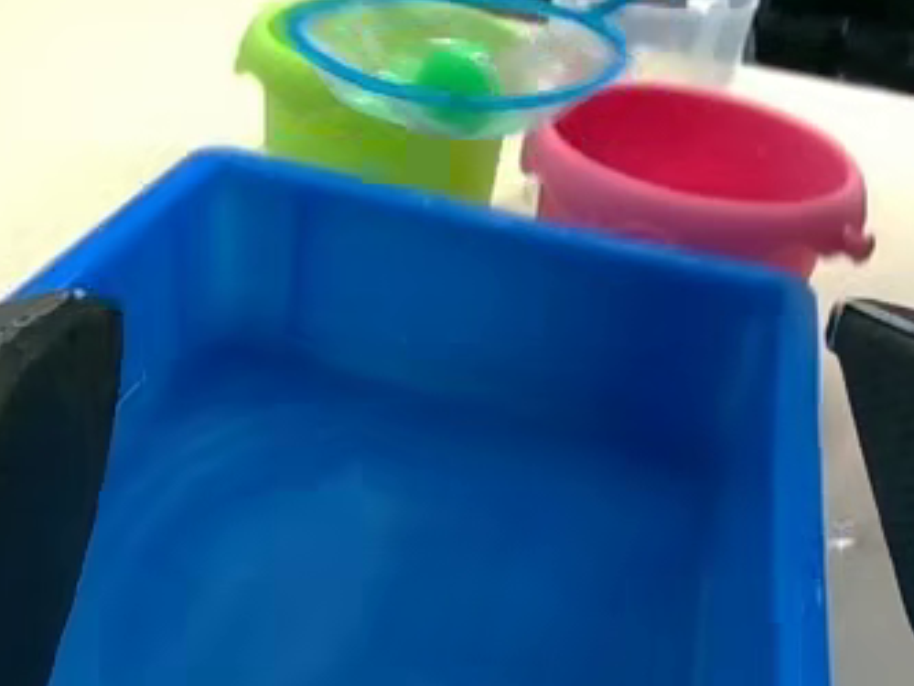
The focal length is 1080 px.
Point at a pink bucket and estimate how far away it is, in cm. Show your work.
Location: (794, 196)
Opposite edges: (533, 134), (865, 207)
Apparent size = sqrt((865 - 533)^2 + (207 - 134)^2) = 340 px
True size ≈ 10.5 cm
Depth = focal length * true size / apparent size = 1080 * 10.5 / 340 = 33.4 cm
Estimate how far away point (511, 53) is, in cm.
35.5
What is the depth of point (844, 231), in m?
0.328
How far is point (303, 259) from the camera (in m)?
0.338
